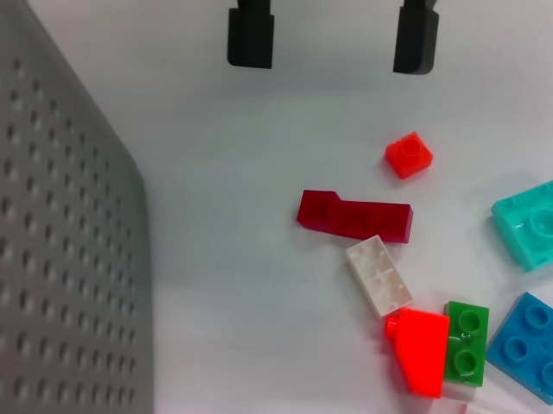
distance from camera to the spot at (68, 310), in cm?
15

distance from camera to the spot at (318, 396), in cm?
22

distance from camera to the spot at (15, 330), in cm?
12

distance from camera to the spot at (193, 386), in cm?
22

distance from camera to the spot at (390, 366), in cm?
22

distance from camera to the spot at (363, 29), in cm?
28

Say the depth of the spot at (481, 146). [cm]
25

